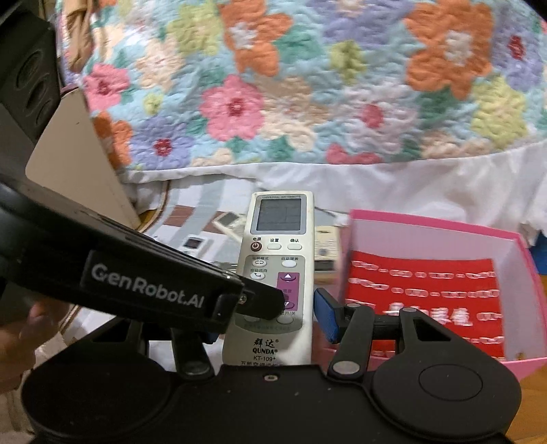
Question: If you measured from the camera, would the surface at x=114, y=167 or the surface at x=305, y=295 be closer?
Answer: The surface at x=305, y=295

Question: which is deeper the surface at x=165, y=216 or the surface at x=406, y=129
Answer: The surface at x=165, y=216

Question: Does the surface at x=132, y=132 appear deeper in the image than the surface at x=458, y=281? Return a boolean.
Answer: True

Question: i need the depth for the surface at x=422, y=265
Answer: About 0.335 m

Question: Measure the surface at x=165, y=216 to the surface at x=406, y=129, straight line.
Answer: About 0.565 m

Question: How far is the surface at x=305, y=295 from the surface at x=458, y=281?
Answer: About 0.305 m

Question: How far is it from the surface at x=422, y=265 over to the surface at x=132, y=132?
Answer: About 0.654 m

